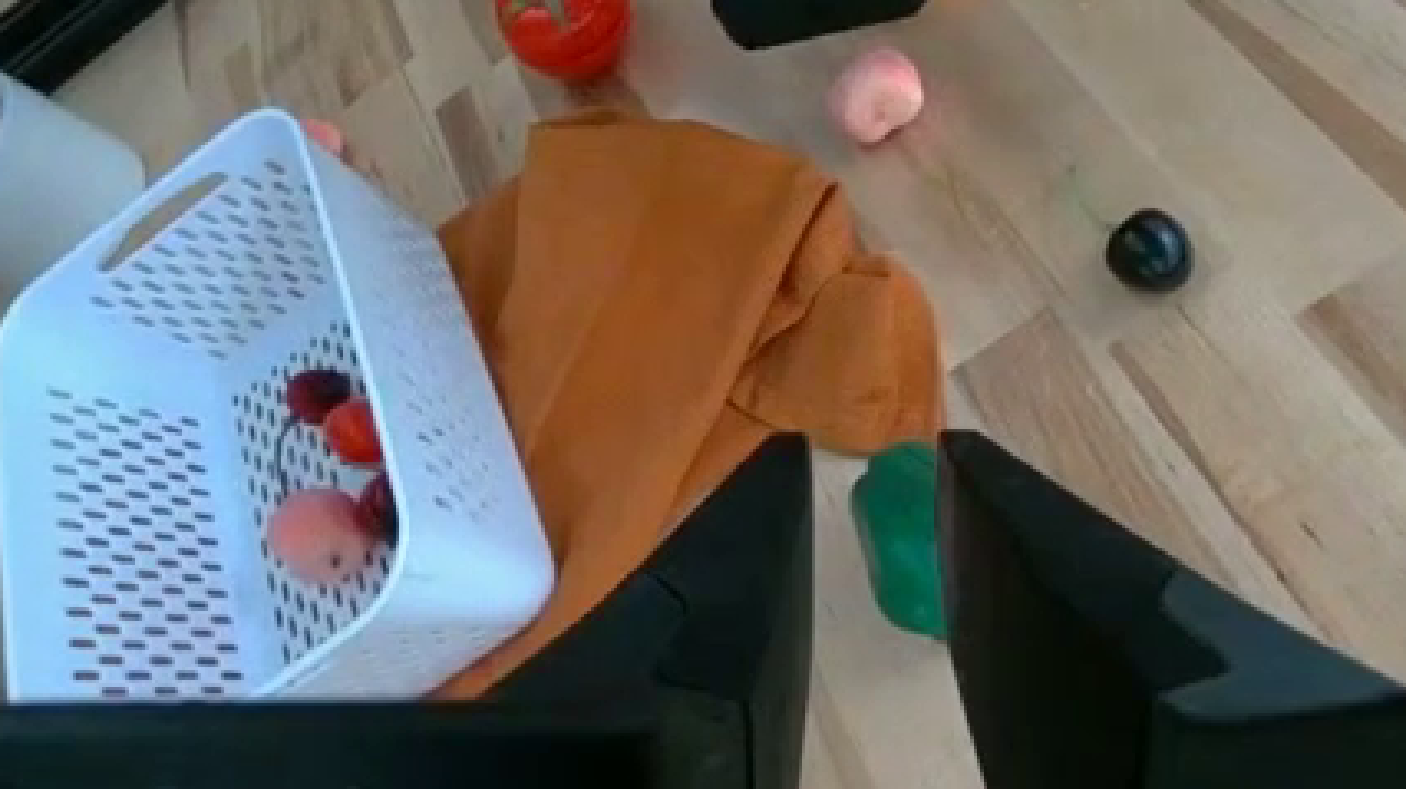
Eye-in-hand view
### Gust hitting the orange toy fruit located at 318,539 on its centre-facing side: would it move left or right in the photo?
Left.

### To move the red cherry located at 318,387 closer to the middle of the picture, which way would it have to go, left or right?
Right.

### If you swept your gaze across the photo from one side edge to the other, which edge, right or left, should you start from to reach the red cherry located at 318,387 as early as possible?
Left.

